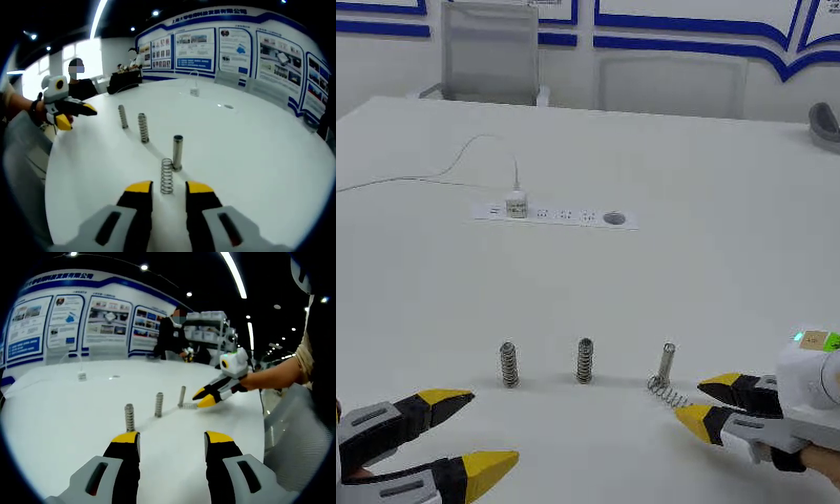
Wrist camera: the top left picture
Please tell me the depth of the bare pin at <176, 152> as seen from the camera. Use centimetres. Number only.
13.5
Give the depth of the loose spring at <167, 176> relative to the camera. Use centimetres. Number only.
14.0
Camera distance of the spot at <217, 66>? Use centimetres. Number only.
179.4
What depth would a depth sensor at the camera report for the spot at <95, 54>? Use centimetres. Number only.
271.3
